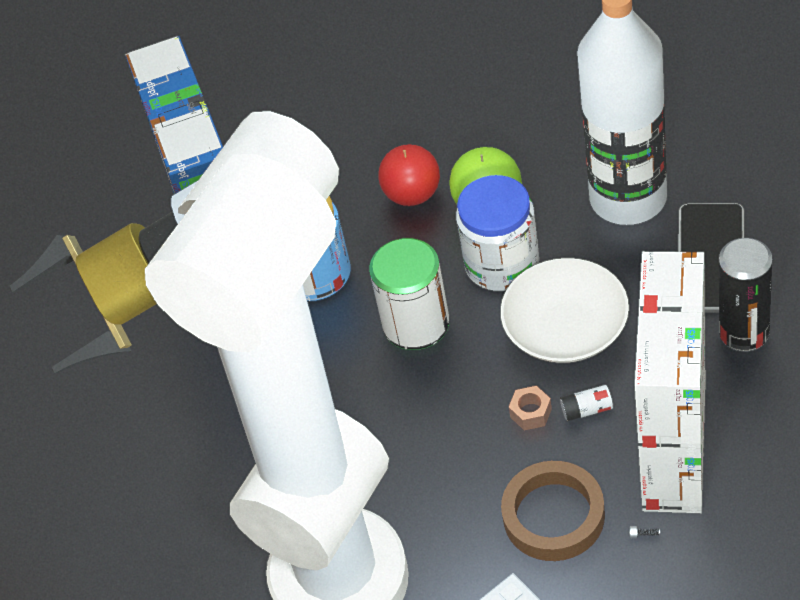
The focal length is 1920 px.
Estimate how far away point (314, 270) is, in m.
2.104
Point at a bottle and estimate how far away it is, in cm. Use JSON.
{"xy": [623, 115], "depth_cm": 201.6}
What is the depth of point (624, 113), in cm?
201.3
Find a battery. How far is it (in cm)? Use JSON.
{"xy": [586, 403], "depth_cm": 199.4}
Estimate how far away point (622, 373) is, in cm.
204.0
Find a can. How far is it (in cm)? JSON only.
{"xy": [745, 294], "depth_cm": 195.2}
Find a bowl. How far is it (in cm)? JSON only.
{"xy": [564, 310], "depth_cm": 209.4}
